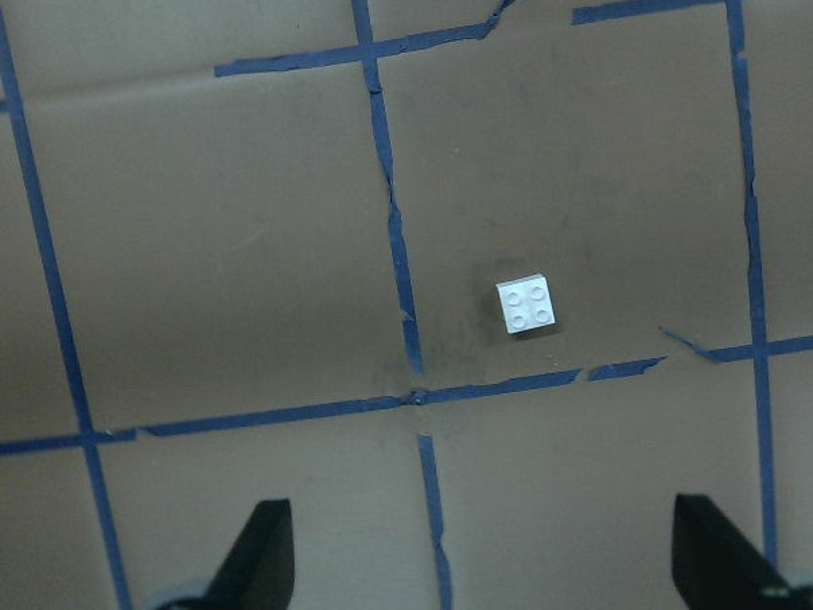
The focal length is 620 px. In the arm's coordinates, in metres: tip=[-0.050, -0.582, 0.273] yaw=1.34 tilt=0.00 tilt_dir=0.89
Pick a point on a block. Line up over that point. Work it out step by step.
Block: at (525, 296)
Going straight down, the gripper lands at: (452, 333)
Error right in the picture ≈ 0.048 m
Error up in the picture ≈ 0.027 m
Picture right, in the arm's axes = (cos(yaw), sin(yaw)) = (cos(1.34), sin(1.34)) = (0.229, 0.973)
Picture up, in the arm's axes = (-sin(yaw), cos(yaw)) = (-0.973, 0.229)
Move = error right × picture right + error up × picture up = 0.048 × (0.229, 0.973) + 0.027 × (-0.973, 0.229) = (-0.015, 0.053) m
Target = tip + move = (-0.050, -0.582) + (-0.015, 0.053) = (-0.065, -0.529) m
Length of the move = √((-0.015)² + 0.053²) = 0.055 m
Already lined up (within 0.02 m)? 0.055 ≥ 0.02, so no
